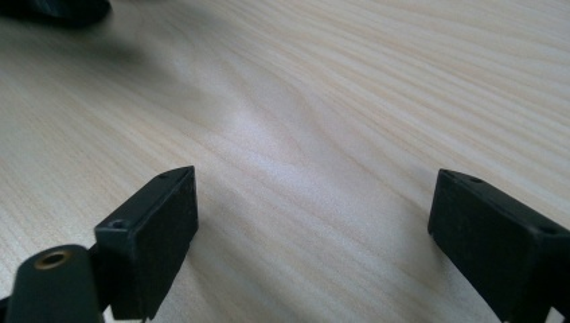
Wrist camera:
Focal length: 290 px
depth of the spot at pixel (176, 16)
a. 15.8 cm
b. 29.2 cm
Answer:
a. 15.8 cm
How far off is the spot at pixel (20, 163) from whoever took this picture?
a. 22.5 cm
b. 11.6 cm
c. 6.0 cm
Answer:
b. 11.6 cm
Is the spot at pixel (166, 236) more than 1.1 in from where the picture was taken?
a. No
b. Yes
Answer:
b. Yes
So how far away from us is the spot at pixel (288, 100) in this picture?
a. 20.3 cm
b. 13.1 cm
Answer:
b. 13.1 cm
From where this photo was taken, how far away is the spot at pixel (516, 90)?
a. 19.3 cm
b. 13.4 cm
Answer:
b. 13.4 cm
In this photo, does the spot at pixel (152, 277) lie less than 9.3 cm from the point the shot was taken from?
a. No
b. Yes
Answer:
b. Yes
